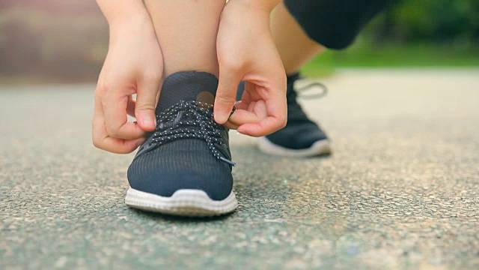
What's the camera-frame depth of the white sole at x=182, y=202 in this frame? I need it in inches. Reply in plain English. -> From where the picture was taken, the white sole at x=182, y=202 is about 28.2 in away.
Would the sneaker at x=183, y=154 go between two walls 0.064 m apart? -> No.
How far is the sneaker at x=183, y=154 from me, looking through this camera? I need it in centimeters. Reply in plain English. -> Relative to the camera, the sneaker at x=183, y=154 sits at a depth of 77.4 cm.
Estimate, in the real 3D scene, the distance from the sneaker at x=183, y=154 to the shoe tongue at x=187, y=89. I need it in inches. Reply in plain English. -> In the real scene, the sneaker at x=183, y=154 and the shoe tongue at x=187, y=89 are separated by 2.9 in, point to point.
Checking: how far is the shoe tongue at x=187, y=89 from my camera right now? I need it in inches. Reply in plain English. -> From the lens, the shoe tongue at x=187, y=89 is about 32.0 in away.
